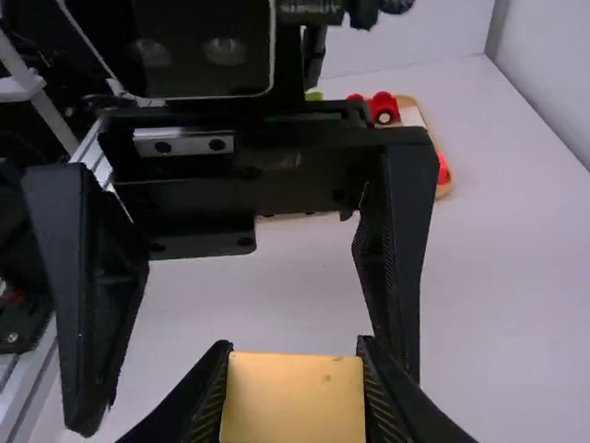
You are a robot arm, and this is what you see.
Q1. For pixel <242, 129> and the yellow block at <295, 397>, how much farther from the camera is the first, in cm? Return JSON.
A1. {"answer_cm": 4.7}

Q2. Need depth of pixel <138, 271> from the camera. In cm, please. Return JSON.
A2. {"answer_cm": 15.2}

Q3. Say the depth of pixel <307, 347>. In cm, please. Return JSON.
A3. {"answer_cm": 37.4}

Q4. whether pixel <465, 251> is farther from the viewer than pixel <414, 211>
Return JSON.
A4. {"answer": true}

Q5. What distance separates pixel <476, 286> from the camera, in cm? Return JSON.
A5. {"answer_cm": 39.0}

Q6. How far from the camera would you say pixel <504, 302> is, in cm? Return JSON.
A6. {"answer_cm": 37.3}

Q7. From the yellow block at <295, 397>, how far is pixel <242, 129>, in cm? Return JSON.
A7. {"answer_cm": 8.8}

Q8. Any idea how far pixel <138, 271> is from pixel <465, 251>, in cm? Return JSON.
A8. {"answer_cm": 37.8}

